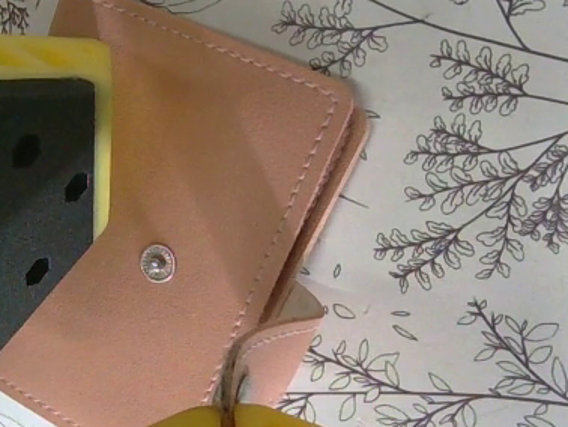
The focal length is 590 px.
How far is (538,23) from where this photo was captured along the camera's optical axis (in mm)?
117

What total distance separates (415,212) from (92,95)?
7.1 cm

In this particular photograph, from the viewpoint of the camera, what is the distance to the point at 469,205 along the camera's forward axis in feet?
0.414

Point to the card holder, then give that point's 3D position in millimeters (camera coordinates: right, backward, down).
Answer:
(217, 196), at (-15, -129, -4)

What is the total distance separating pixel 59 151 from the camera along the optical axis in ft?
0.310

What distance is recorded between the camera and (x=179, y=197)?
0.431 ft

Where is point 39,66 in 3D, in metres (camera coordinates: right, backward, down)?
(-0.041, -0.095, -0.025)

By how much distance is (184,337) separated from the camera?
0.135 m

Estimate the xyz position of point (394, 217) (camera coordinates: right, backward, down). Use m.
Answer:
(0.024, -0.131, 0.001)

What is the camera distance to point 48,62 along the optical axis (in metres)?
0.104

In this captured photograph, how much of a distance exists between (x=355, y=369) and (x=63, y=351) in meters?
0.072

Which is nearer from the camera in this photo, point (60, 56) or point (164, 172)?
point (60, 56)

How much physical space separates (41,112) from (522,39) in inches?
3.57

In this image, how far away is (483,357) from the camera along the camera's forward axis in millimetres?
131

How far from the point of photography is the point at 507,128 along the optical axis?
0.122m

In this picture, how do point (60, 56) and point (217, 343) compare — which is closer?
point (60, 56)

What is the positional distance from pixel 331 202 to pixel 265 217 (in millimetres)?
15
